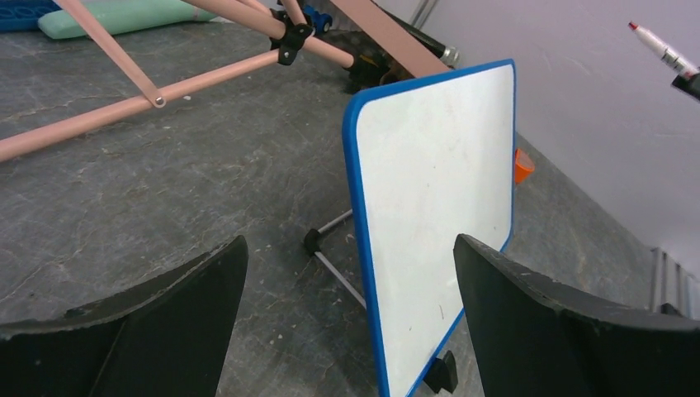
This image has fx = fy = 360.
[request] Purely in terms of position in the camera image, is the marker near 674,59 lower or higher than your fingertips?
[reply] Higher
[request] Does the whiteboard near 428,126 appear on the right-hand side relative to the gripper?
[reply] Yes
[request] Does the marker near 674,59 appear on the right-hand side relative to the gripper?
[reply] Yes
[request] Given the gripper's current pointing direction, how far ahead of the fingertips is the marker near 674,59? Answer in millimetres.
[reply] Around 202 millimetres
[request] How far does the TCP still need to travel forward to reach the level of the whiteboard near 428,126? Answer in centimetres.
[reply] Around 10.2 centimetres
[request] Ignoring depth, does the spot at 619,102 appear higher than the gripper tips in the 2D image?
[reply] Yes
